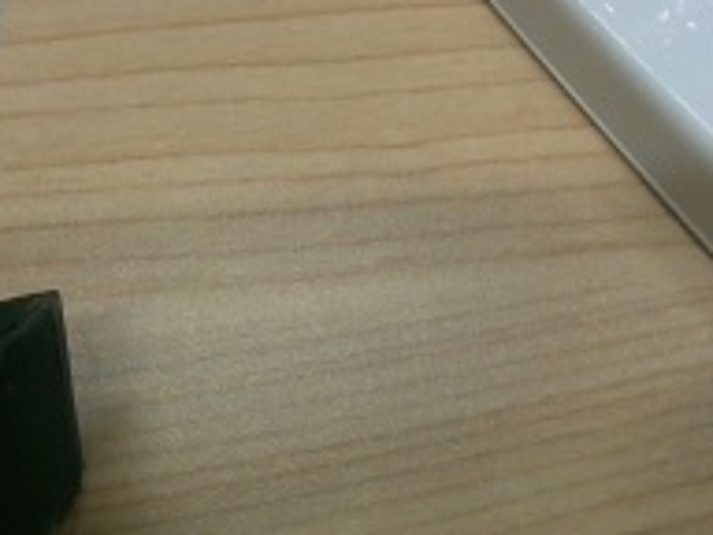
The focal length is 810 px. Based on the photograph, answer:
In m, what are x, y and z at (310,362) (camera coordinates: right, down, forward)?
(-0.006, 0.012, 0.105)

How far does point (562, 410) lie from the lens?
0.10 m

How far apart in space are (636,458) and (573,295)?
2.3cm

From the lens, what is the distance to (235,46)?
5.08 inches

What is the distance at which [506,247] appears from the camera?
111 mm

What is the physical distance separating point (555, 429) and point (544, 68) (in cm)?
5.7

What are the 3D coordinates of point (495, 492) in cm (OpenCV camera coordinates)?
(1.7, 2.7, 9.6)

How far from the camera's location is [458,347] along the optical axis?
10.5 centimetres

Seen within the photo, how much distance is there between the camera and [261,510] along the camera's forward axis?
3.80 inches

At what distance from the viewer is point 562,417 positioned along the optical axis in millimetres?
100

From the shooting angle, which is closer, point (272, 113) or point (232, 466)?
point (232, 466)

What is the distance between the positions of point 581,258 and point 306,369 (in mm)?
41

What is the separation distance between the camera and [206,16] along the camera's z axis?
132 millimetres

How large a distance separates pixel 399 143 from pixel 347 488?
5.1 cm

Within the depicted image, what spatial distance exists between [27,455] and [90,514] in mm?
24

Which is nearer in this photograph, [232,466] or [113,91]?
[232,466]

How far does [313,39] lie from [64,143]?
4.1cm

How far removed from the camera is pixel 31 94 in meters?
0.13

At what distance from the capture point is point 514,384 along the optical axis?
102 mm

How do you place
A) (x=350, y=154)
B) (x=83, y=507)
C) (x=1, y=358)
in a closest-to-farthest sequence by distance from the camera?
(x=1, y=358) < (x=83, y=507) < (x=350, y=154)

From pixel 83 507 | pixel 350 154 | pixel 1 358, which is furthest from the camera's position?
pixel 350 154

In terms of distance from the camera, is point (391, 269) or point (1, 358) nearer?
point (1, 358)

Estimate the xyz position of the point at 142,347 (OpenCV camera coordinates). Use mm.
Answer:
(-28, 11, 107)
